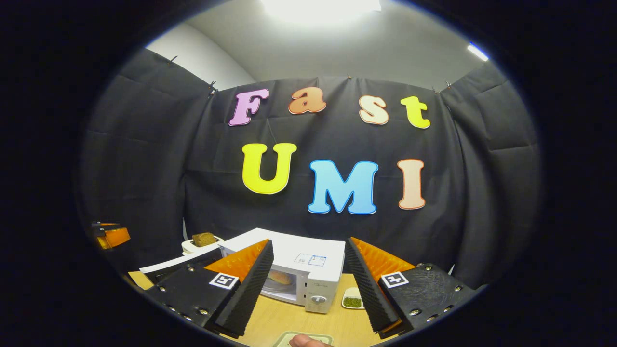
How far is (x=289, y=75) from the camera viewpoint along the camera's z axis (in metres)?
2.03

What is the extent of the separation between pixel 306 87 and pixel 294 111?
0.26 metres

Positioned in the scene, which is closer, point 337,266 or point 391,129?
point 337,266

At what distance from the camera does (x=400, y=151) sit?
0.80m

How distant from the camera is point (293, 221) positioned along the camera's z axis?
2.787ft

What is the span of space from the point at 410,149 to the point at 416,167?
128 mm

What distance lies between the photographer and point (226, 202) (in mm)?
907

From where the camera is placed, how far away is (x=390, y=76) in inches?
64.14

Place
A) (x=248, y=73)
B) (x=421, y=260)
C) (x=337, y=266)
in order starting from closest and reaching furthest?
(x=337, y=266)
(x=421, y=260)
(x=248, y=73)

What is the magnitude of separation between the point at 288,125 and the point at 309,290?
937mm

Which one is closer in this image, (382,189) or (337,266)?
(337,266)

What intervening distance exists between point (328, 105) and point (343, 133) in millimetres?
242

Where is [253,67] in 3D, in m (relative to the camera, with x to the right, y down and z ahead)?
(-0.918, -2.062, 1.805)

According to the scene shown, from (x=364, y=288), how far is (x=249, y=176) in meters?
0.90

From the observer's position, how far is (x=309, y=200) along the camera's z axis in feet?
2.78

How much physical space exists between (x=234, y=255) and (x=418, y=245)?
3.332ft

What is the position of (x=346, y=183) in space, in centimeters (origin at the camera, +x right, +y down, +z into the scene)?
(20.3, 4.2, 83.3)

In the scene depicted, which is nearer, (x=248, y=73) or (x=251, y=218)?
(x=251, y=218)

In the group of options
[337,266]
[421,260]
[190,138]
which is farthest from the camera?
[190,138]

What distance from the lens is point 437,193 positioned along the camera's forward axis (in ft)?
2.28

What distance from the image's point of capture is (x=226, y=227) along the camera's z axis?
0.89m

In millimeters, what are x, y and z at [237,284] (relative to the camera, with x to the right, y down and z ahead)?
(-42, 72, 62)

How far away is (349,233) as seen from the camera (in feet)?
2.64
